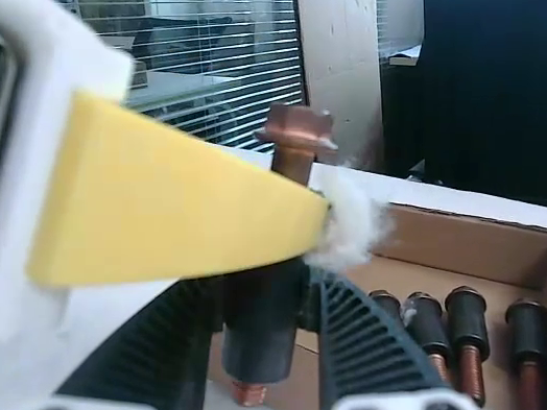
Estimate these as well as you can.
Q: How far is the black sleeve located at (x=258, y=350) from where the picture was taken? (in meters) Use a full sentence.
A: The z-distance from the camera to the black sleeve located at (x=258, y=350) is 0.118 meters.
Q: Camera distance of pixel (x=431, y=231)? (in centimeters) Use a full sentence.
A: Along the camera's viewing axis, pixel (x=431, y=231) is 29.3 centimeters out.
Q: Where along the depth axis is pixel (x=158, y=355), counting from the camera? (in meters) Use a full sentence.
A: Pixel (x=158, y=355) is at a depth of 0.092 meters.
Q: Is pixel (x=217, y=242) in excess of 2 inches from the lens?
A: yes
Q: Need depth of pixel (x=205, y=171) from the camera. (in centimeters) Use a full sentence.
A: The z-distance from the camera to pixel (x=205, y=171) is 6.9 centimeters.
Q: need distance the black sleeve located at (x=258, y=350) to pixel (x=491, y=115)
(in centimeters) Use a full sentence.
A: distance from the black sleeve located at (x=258, y=350) to pixel (x=491, y=115) is roughly 66.9 centimeters
